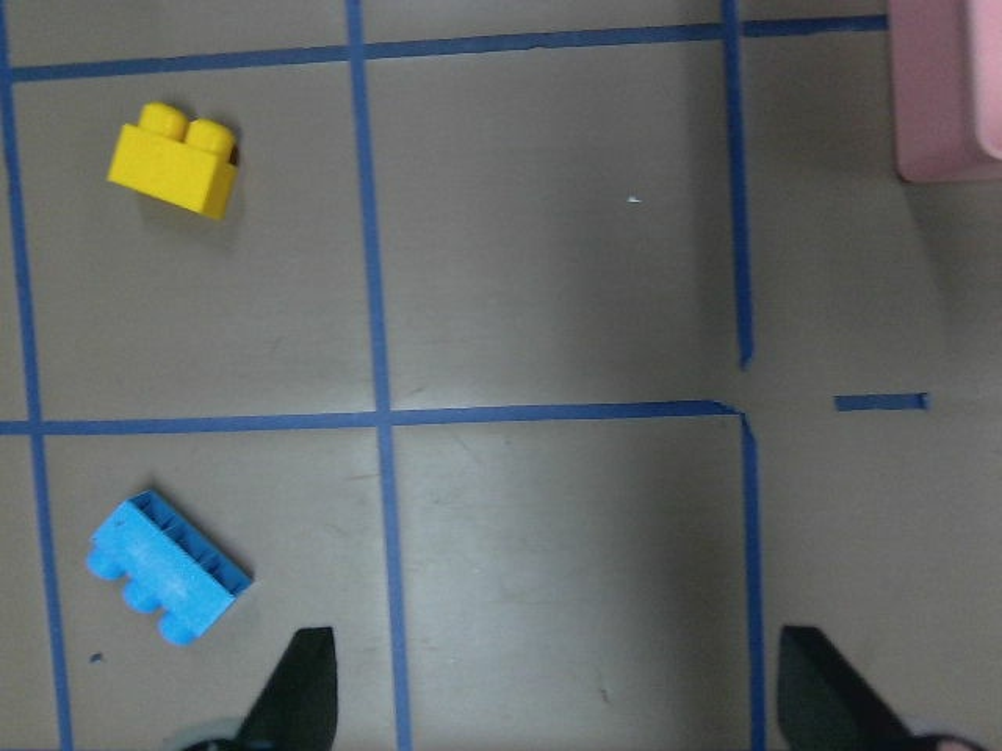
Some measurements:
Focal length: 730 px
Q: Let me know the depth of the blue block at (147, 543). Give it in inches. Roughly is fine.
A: approx. 18 inches
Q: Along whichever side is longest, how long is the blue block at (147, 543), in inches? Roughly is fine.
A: approx. 4 inches
